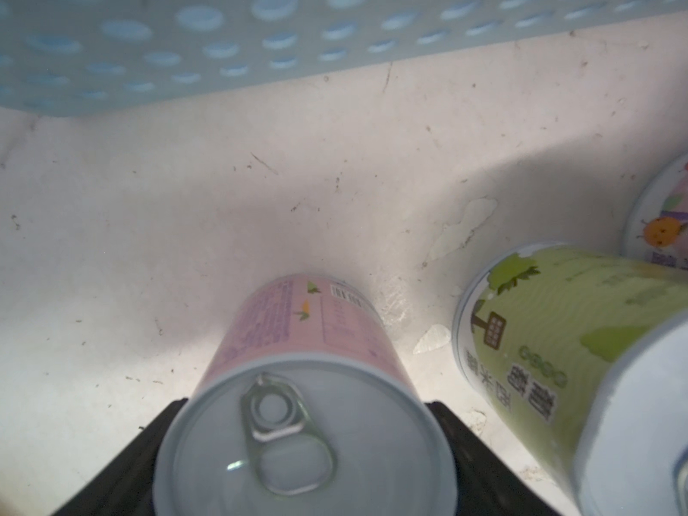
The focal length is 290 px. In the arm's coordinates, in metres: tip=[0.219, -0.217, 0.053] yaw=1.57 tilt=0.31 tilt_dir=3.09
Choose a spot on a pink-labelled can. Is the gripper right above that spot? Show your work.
Pink-labelled can: pixel (303, 430)
Where the gripper would land: (309, 417)
Error right in the image ≈ -0.002 m
Error up in the image ≈ 0.014 m (measured parallel to the ground, though from here the point appears below the landing spot)
Image right, in the arm's axes = (cos(yaw), sin(yaw)) = (cos(1.57), sin(1.57)) = (0.001, 1.000)
Image up, in the arm's axes = (-sin(yaw), cos(yaw)) = (-1.000, 0.001)
Move = error right * image right + error up * image up = -0.002 * (0.001, 1.000) + 0.014 * (-1.000, 0.001) = (-0.014, -0.002) m
Target = tip + move = (0.219, -0.217) + (-0.014, -0.002) = (0.205, -0.219) m
Length of the move = sqrt((-0.014)^2 + (-0.002)^2) = 0.014 m
Lined up (within 0.02 m)? 0.014 < 0.02, so yes
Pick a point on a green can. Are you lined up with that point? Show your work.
Green can: pixel (594, 338)
Where the gripper would land: (309, 417)
Error right in the image ≈ 0.073 m
Error up in the image ≈ 0.032 m
Image right, in the arm's axes = (cos(yaw), sin(yaw)) = (cos(1.57), sin(1.57)) = (0.001, 1.000)
Image up, in the arm's axes = (-sin(yaw), cos(yaw)) = (-1.000, 0.001)
Move = error right * image right + error up * image up = 0.073 * (0.001, 1.000) + 0.032 * (-1.000, 0.001) = (-0.032, 0.073) m
Target = tip + move = (0.219, -0.217) + (-0.032, 0.073) = (0.187, -0.144) m
Length of the move = sqrt((-0.032)^2 + 0.073^2) = 0.080 m
Lined up (within 0.02 m)? 0.080 >= 0.02, so no
